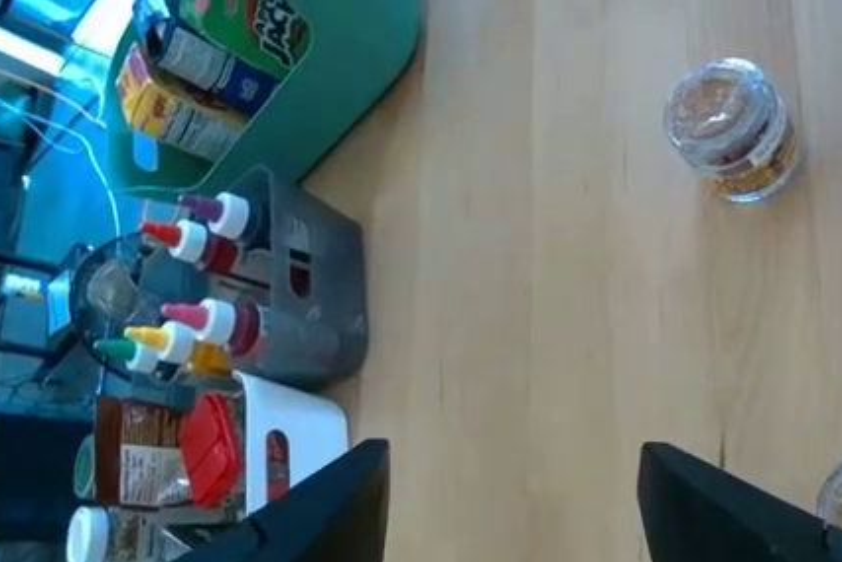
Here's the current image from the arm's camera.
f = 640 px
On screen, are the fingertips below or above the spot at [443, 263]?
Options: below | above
below
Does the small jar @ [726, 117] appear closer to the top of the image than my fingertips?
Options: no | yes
yes
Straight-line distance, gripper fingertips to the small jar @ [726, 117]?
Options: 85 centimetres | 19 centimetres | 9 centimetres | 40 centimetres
19 centimetres
